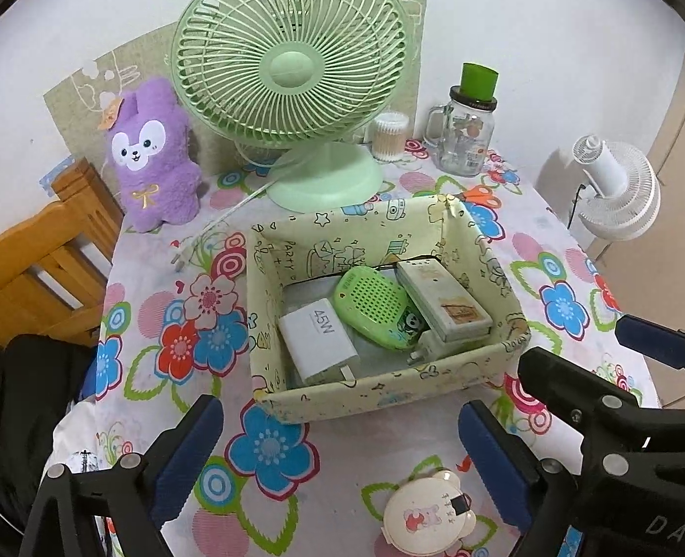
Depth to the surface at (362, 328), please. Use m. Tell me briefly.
The surface at (362, 328) sits 0.252 meters from the camera.
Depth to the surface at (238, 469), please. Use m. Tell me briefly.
The surface at (238, 469) sits 0.219 meters from the camera.
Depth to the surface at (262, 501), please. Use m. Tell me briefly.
The surface at (262, 501) sits 0.202 meters from the camera.
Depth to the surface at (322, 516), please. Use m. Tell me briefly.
The surface at (322, 516) sits 0.195 meters from the camera.
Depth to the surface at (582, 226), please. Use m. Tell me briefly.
The surface at (582, 226) sits 0.650 meters from the camera.
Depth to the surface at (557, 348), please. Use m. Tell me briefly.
The surface at (557, 348) sits 0.277 meters from the camera.
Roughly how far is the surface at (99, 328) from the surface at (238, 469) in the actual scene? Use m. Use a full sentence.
In the real scene, the surface at (99, 328) and the surface at (238, 469) are separated by 0.665 meters, point to point.
